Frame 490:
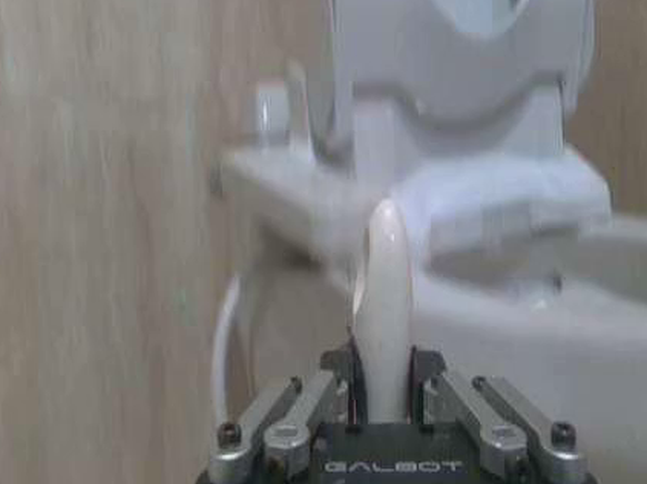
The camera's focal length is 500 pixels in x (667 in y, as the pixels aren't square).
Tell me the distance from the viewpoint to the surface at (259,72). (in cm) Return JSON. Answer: {"estimate_cm": 80}
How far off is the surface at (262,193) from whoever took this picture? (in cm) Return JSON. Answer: {"estimate_cm": 43}
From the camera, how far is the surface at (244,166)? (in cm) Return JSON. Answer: {"estimate_cm": 49}
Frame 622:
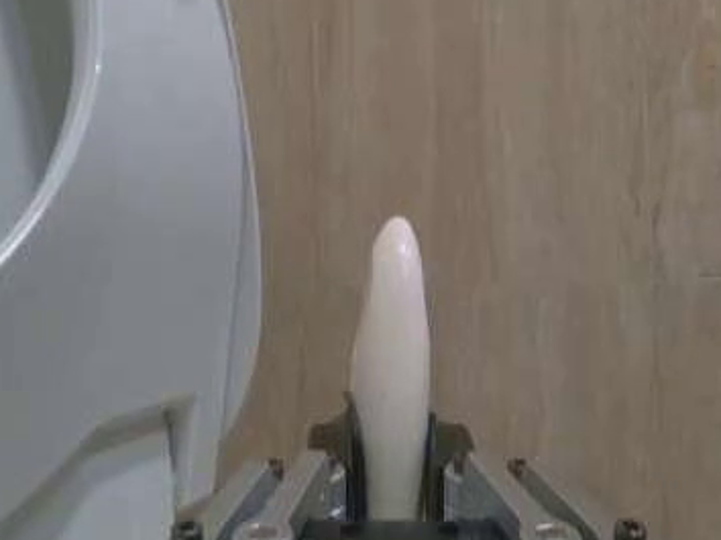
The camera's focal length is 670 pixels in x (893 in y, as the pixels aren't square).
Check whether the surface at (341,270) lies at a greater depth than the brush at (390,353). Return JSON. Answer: {"estimate": true}
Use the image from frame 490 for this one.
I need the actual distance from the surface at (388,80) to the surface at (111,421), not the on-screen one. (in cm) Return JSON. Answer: {"estimate_cm": 50}
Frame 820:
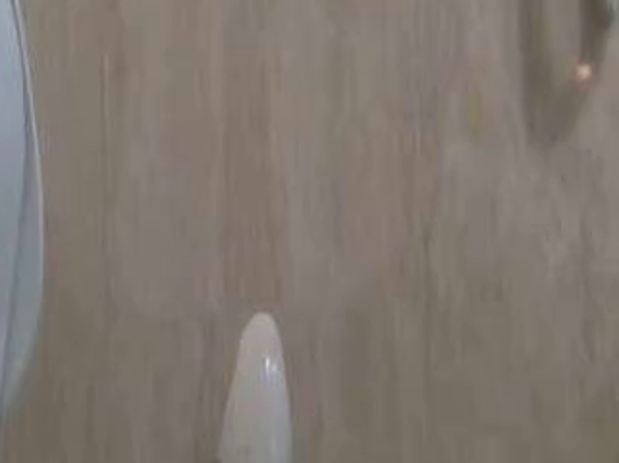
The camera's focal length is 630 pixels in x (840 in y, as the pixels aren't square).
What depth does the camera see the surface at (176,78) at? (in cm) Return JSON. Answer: {"estimate_cm": 60}
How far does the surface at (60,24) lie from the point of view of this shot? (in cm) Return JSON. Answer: {"estimate_cm": 63}
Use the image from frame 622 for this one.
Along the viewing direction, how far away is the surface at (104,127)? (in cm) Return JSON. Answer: {"estimate_cm": 24}
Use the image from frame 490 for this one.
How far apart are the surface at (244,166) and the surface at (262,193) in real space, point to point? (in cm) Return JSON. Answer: {"estimate_cm": 7}
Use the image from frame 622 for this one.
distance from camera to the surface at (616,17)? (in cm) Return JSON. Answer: {"estimate_cm": 52}
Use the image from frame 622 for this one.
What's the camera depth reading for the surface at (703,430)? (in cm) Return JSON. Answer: {"estimate_cm": 50}
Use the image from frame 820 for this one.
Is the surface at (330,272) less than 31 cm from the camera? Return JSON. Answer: {"estimate": false}
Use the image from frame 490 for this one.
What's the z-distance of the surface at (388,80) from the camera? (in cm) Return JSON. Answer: {"estimate_cm": 53}
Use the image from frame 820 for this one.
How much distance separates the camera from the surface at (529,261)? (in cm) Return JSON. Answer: {"estimate_cm": 52}
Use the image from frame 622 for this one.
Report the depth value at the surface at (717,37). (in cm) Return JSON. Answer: {"estimate_cm": 49}
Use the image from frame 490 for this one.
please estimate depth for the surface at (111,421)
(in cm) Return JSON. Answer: {"estimate_cm": 69}
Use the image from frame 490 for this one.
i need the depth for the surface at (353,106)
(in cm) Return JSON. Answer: {"estimate_cm": 52}
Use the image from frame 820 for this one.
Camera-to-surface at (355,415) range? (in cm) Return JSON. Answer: {"estimate_cm": 54}
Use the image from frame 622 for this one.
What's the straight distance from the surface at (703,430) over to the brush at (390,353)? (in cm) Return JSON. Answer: {"estimate_cm": 39}
